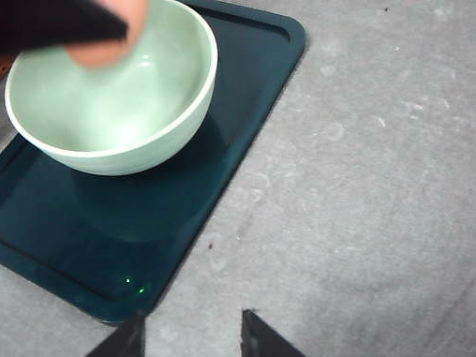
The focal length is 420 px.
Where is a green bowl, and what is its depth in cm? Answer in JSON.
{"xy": [123, 112], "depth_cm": 31.1}
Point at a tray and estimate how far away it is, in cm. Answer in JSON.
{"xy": [165, 225], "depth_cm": 27.2}
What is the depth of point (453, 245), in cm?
24.3
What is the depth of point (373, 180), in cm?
26.9
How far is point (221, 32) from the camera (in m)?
0.342
